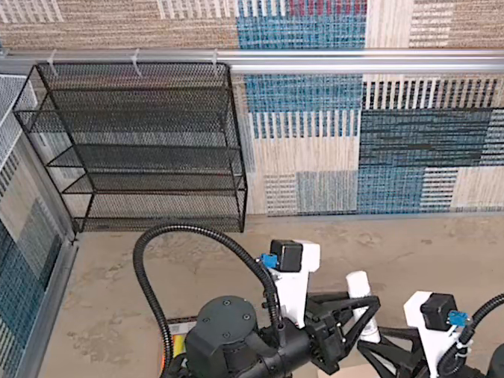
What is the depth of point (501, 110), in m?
1.073
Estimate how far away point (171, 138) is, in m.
1.114
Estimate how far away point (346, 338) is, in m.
0.649
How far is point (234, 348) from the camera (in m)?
0.527
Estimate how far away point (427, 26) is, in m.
0.938
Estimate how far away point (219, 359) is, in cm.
53.1
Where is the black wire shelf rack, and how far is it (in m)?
(130, 143), 1.117 m
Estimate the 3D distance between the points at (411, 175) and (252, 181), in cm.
33.5
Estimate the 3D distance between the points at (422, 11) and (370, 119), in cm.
22.2
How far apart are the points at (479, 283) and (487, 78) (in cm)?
38.4
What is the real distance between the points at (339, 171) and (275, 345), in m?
0.644
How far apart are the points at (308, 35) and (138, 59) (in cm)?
28.2
